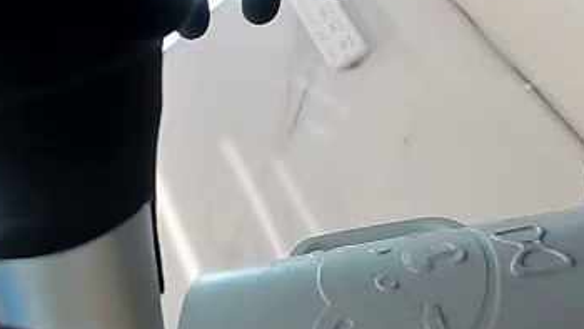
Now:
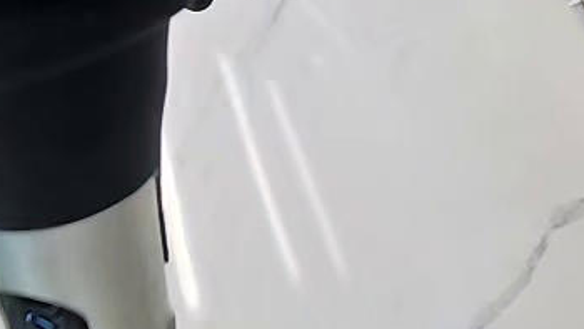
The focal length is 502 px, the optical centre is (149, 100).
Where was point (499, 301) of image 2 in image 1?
hidden
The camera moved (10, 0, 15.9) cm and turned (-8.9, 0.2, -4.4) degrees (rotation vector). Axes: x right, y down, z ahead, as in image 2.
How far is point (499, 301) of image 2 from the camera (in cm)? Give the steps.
In image 1: hidden, so can't triangulate
Estimated depth: about 38.7 cm
